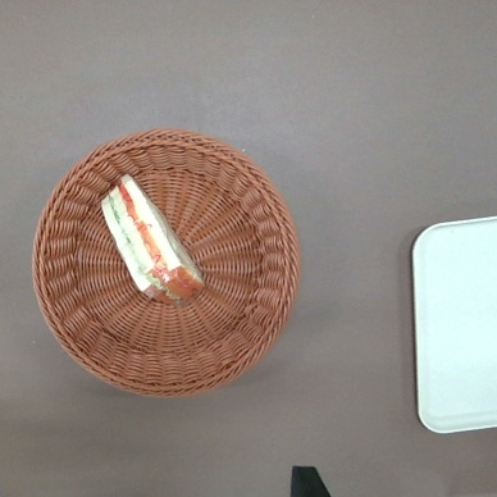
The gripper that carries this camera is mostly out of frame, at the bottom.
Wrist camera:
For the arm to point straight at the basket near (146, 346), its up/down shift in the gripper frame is 6.1 cm down.
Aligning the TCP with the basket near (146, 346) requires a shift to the left.
